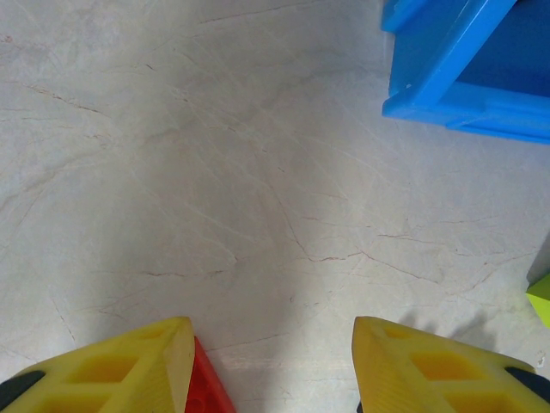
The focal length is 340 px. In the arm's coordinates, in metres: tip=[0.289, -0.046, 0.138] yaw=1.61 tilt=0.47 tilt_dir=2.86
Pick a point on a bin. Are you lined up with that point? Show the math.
Bin: at (479, 66)
Spot straight below the gripper: (241, 262)
Gap right in the image ≈ 0.160 m
Gap up in the image ≈ 0.127 m
Image right, in the arm's axes = (cos(yaw), sin(yaw)) = (cos(1.61), sin(1.61)) = (-0.039, 0.999)
Image up, in the arm's axes = (-sin(yaw), cos(yaw)) = (-0.999, -0.039)
Move = gap right · image right + gap up · image up = 0.160 · (-0.039, 0.999) + 0.127 · (-0.999, -0.039) = (-0.133, 0.155) m
Goal = tip + move = (0.289, -0.046) + (-0.133, 0.155) = (0.156, 0.109) m
Length of the move = √((-0.133)² + 0.155²) = 0.204 m
Lined up (within 0.02 m)? 0.204 ≥ 0.02, so no
